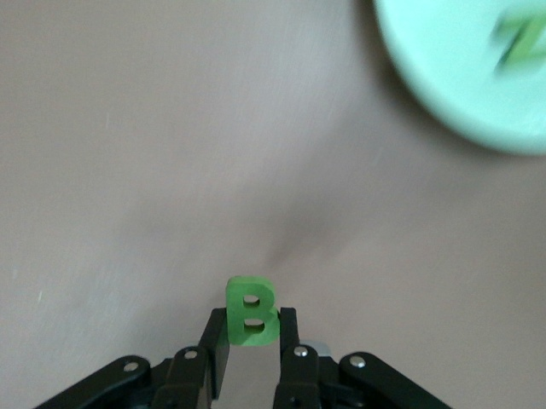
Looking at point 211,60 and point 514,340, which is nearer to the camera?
point 211,60

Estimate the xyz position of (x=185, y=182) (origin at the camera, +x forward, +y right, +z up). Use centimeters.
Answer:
(20.5, -5.6, 1.4)

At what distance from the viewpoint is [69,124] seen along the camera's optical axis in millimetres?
198

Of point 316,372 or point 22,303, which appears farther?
point 22,303

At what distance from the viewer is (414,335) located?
22.4cm

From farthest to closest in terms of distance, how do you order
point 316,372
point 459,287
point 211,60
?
point 459,287
point 211,60
point 316,372

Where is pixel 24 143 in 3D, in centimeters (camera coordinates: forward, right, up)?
(19.8, -15.2, 3.8)

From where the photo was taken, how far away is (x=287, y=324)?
140 millimetres

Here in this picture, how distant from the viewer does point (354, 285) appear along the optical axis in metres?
0.22

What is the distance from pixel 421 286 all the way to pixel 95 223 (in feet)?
0.70

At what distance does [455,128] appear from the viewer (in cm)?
20.8

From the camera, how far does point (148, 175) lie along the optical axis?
204 mm

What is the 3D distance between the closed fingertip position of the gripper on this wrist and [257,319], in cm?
0.5

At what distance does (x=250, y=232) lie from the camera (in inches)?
8.29

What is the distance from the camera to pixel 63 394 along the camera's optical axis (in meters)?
0.10

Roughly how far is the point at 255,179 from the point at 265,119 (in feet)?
0.12

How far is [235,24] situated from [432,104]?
0.12 m

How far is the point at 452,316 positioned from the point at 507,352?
0.05m

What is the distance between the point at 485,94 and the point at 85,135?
24.7 centimetres

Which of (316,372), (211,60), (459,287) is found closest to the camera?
(316,372)

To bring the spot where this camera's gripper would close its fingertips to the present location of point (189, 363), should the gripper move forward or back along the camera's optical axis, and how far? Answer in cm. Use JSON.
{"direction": "back", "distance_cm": 5.3}

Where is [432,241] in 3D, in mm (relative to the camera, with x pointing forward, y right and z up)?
(217, 104, -24)

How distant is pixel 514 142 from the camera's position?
189 mm

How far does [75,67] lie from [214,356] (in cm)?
18.3

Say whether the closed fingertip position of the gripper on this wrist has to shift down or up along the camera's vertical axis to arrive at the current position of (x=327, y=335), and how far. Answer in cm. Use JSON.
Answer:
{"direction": "down", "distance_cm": 2.7}

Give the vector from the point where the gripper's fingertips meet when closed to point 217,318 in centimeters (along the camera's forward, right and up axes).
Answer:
(-1.6, -1.5, 0.9)

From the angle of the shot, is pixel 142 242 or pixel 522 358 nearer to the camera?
pixel 142 242
